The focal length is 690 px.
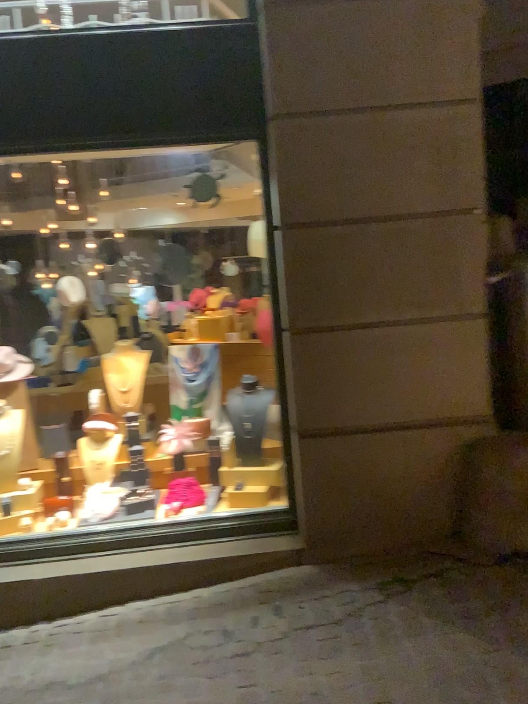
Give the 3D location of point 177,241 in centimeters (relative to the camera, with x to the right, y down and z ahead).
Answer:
(-41, -52, 322)

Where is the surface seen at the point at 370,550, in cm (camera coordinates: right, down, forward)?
(49, 91, 321)

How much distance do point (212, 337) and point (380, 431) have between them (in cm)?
105

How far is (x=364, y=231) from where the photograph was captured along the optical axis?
9.92 feet

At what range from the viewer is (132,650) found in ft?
9.16

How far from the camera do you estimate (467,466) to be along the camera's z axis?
10.4ft

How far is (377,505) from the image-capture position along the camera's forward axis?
10.5 feet

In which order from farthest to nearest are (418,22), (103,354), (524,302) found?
(103,354) → (524,302) → (418,22)

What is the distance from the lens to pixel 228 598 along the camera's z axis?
9.97ft

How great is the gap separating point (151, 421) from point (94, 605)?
1.15 metres

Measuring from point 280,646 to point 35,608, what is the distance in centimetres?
123

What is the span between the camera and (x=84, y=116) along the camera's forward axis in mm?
3037

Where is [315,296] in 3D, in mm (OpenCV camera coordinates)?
(232, -249, 3054)

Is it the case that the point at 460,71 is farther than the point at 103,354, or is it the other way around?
the point at 103,354

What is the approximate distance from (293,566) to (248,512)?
0.34 meters

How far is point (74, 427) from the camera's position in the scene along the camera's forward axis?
405 centimetres

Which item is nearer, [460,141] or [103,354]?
[460,141]

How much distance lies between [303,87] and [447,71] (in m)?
0.64

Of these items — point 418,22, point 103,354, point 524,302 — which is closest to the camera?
point 418,22

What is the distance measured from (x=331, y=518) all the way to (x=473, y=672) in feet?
3.35

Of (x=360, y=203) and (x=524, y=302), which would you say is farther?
(x=524, y=302)

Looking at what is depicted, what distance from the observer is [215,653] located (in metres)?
2.66

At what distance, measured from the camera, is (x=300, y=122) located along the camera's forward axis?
2954mm
